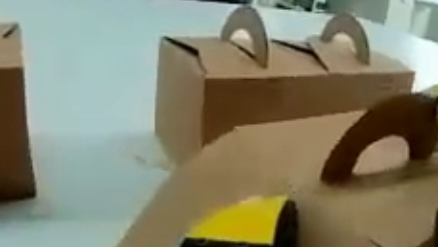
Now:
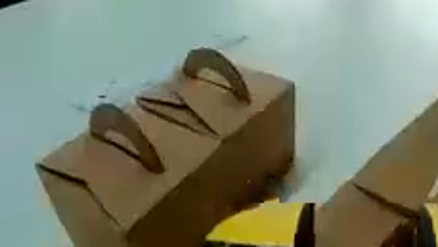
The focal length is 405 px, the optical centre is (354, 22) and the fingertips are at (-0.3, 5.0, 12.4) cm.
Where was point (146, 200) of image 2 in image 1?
[241, 73]
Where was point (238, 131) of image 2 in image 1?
[346, 74]
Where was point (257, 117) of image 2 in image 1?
[368, 75]
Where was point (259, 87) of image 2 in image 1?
[381, 61]
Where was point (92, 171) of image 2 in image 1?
[207, 50]
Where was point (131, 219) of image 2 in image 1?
[219, 75]
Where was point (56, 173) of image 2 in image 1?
[176, 43]
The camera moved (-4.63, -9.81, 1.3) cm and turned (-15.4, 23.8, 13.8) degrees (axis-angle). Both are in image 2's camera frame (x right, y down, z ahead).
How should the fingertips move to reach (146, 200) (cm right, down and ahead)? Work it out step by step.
Same point in image 1: (241, 73)
Lens distortion: too large to triangulate
Depth: about 18.5 cm
Right of the camera: about -11.4 cm
Down from the camera: about 9.7 cm
Offset = (right, down, depth) - fingertips = (-11.4, 9.7, 18.5) - (-0.3, 5.0, 12.4) = (-11.1, 4.7, 6.1) cm
Between the fingers? no
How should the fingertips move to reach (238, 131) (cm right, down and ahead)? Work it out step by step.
Same point in image 1: (346, 74)
Lens distortion: small
Without the rotation = (346, 74) rotated by (15.4, -23.8, -13.8) degrees = (167, -14)
Shift in y = -14 - 131 = -145 px
Pixels from centre = -14 - 22 = -36 px
Depth = (focal length * move down - pixels from centre * move ahead) / shift = (405 * (-9.81) - (-36) * 1.3) / (-145) = (-3973.05 - (-46.8)) / (-145) = -3926.25 / (-145) = 27.1 cm
Right of the camera: about -8.2 cm
Down from the camera: about 7.7 cm
Offset = (right, down, depth) - fingertips = (-8.2, 7.7, 27.1) - (-0.3, 5.0, 12.4) = (-7.9, 2.7, 14.7) cm
Between the fingers? no
